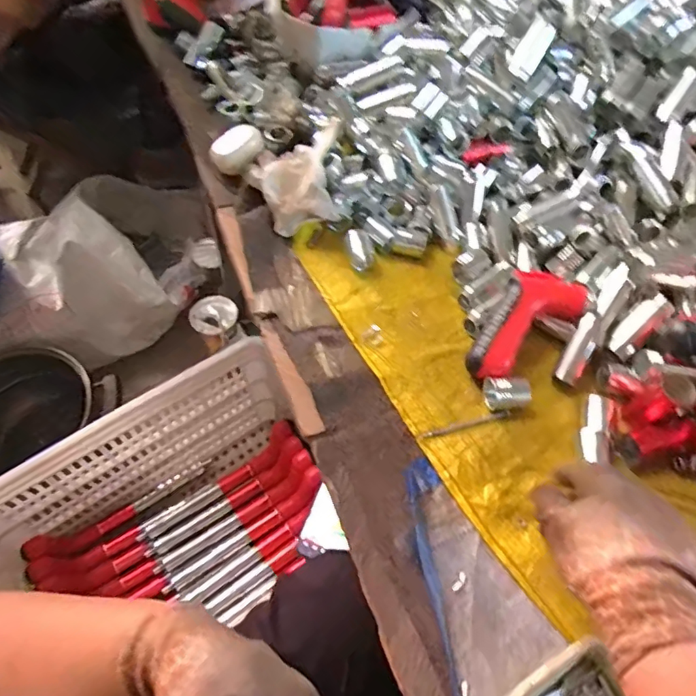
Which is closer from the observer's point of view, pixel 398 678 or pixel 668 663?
pixel 668 663

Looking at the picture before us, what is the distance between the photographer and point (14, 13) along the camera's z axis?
994 mm

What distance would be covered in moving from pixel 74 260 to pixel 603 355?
100.7 centimetres

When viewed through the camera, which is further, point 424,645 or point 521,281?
point 521,281

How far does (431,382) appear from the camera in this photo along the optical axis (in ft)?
1.61

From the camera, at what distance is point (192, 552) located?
91.7 centimetres

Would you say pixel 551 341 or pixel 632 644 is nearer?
pixel 632 644

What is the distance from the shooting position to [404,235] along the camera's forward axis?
560 mm

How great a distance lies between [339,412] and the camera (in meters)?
0.47

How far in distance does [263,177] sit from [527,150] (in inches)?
12.48

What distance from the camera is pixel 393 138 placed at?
59.4 cm

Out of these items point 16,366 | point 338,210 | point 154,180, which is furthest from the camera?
point 154,180

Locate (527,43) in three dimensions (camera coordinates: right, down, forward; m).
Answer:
(0.209, -0.356, 0.600)

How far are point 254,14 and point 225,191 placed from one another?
0.31 m

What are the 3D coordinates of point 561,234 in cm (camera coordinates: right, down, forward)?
(23.2, -12.3, 55.6)

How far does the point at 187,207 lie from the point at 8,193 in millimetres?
655

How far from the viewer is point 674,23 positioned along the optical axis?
0.61 m

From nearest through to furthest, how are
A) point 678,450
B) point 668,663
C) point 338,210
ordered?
1. point 668,663
2. point 678,450
3. point 338,210

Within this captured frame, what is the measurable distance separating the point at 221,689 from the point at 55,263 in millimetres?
1063

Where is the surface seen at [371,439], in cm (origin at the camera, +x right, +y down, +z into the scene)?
(2.1, 8.2, 45.8)

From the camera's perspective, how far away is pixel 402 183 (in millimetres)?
564

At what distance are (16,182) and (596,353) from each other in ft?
5.69

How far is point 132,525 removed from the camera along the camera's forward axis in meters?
0.96
